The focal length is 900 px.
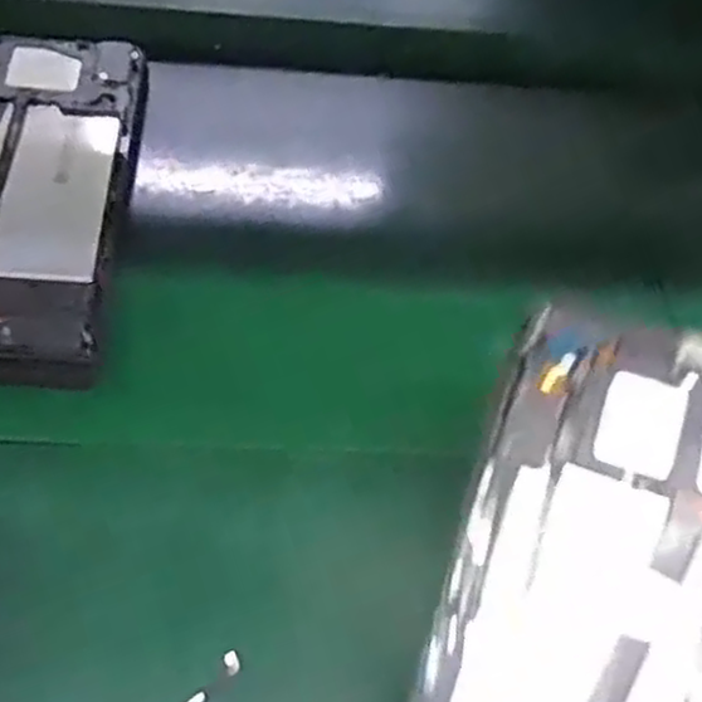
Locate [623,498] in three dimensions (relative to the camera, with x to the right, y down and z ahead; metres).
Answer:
(0.101, 0.055, 0.346)

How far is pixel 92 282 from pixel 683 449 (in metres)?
0.274

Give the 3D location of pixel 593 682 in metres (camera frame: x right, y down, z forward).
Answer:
(0.083, 0.114, 0.318)

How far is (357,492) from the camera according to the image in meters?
0.412

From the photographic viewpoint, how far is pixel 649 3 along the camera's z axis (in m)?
0.728

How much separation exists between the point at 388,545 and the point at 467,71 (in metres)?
0.377

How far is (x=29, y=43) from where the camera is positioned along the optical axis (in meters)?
0.548

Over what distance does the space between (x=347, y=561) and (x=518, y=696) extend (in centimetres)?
9.7

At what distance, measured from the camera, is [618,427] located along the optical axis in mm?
358

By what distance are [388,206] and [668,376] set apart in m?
0.222

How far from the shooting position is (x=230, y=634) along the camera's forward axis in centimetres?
35.7

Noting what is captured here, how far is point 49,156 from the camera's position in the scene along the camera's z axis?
1.592ft

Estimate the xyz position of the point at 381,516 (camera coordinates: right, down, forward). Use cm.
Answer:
(1.3, 7.5, 40.8)

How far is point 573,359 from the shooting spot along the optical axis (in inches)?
14.57

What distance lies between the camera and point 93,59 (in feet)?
1.774

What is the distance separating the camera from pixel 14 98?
511 mm

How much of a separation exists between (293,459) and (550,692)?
0.150 metres
